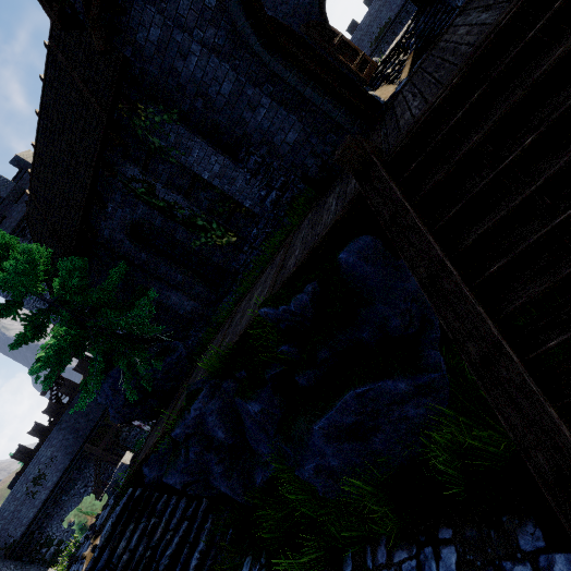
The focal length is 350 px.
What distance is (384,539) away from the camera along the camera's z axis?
376cm

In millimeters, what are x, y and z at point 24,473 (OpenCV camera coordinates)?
(-21124, 15312, 29171)

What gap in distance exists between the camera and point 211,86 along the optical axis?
22.2 ft

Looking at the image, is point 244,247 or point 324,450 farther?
point 244,247

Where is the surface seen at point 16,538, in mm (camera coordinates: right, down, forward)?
(-21326, 20228, 28552)

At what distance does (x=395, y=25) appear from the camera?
35.9 m

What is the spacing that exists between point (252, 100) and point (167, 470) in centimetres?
763

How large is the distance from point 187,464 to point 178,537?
207 centimetres

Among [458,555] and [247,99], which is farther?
[247,99]

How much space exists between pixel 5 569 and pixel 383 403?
37.9 meters

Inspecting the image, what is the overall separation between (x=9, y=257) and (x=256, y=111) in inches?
340

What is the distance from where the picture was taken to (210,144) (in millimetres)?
10479

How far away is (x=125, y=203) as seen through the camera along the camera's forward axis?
12340 millimetres

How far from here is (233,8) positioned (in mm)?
5819

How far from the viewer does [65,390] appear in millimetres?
31396

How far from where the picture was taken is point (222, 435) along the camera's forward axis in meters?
6.12

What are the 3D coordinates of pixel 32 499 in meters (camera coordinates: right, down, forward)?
(-20.51, 17.44, 29.11)

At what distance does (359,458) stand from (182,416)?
3.56 m

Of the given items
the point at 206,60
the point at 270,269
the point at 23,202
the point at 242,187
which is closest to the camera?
the point at 206,60

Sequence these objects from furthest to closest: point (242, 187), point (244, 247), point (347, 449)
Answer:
point (244, 247), point (242, 187), point (347, 449)

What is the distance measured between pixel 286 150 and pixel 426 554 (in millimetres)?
6742

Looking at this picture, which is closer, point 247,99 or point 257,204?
point 247,99

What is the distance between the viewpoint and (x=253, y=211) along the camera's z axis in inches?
454
